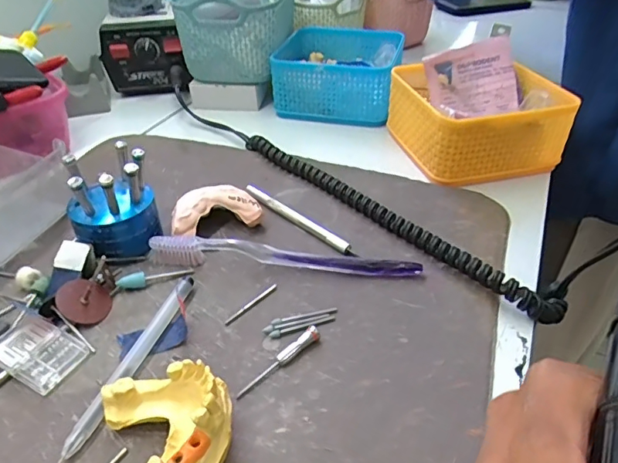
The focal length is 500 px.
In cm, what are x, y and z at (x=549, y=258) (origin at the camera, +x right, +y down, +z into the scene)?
(37.5, 4.3, 77.9)

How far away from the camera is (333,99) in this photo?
522 millimetres

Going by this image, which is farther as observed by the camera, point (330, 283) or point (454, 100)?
point (454, 100)

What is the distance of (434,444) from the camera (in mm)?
245

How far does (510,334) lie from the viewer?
11.92 inches

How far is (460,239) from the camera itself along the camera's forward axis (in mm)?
379

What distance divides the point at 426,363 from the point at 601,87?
574 mm

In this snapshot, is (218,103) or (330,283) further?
(218,103)

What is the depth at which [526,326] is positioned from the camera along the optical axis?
12.04 inches

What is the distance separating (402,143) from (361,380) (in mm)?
274

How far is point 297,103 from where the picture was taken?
0.53m

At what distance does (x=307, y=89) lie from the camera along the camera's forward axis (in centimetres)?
52.1

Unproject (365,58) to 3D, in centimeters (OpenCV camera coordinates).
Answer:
(6.6, -20.6, 59.2)

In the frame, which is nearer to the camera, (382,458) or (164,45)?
(382,458)

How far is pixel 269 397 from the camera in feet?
0.88

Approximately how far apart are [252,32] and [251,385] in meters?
0.37

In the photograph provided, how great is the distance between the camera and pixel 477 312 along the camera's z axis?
1.030 feet

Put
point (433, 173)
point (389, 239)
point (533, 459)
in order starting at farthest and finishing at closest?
1. point (433, 173)
2. point (389, 239)
3. point (533, 459)

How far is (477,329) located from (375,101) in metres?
0.29

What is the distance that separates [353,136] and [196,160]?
0.544 ft

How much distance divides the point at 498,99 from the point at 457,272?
0.23 meters

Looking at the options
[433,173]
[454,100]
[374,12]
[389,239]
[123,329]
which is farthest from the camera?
[374,12]

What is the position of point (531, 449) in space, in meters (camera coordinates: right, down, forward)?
(0.063, 0.061, 0.140)
